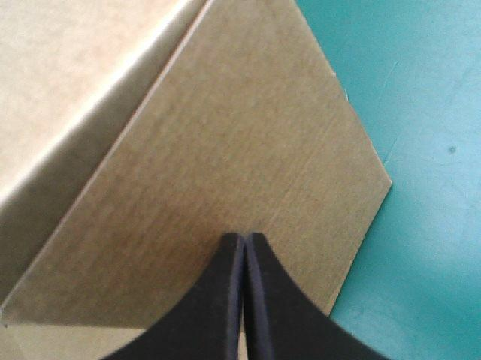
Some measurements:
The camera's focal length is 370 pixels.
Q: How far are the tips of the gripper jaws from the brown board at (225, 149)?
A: 4.2 cm.
